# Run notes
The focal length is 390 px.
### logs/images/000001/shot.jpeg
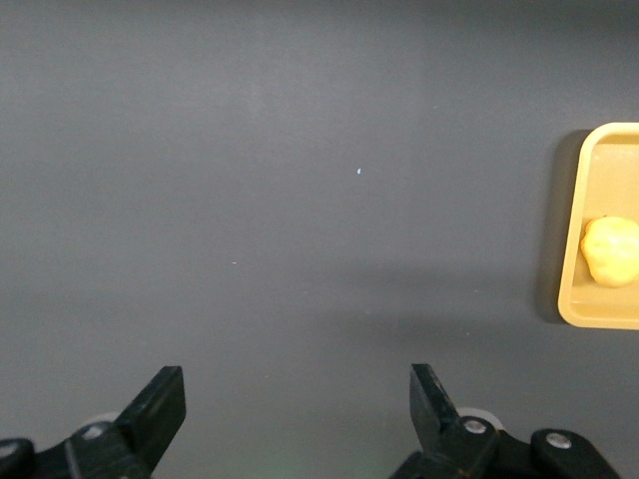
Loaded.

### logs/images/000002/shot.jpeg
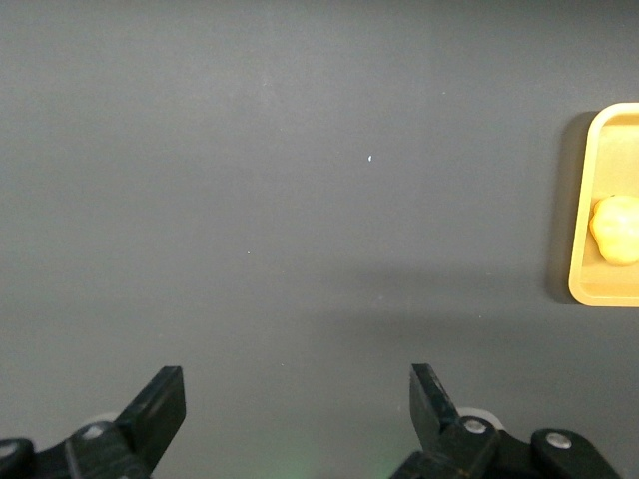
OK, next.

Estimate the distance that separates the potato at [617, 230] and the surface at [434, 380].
19.3 in
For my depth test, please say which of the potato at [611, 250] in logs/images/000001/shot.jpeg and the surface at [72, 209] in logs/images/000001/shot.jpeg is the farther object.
The surface at [72, 209] in logs/images/000001/shot.jpeg
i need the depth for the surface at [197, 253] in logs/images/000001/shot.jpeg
21.9 in
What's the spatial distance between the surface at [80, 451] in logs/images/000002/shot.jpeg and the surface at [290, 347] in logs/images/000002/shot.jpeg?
19.8 in
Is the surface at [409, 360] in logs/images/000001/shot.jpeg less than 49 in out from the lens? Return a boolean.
True
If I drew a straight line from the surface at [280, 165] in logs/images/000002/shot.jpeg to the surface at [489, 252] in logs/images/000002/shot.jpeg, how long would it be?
12.5 in
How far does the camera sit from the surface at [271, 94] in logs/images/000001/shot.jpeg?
19.9 in
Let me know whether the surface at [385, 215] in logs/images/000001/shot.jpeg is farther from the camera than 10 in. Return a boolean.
True
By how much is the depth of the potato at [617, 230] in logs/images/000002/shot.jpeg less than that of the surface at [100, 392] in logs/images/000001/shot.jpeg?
5.1 in
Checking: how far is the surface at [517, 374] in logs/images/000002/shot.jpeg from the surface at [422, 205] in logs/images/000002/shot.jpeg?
11.7 in
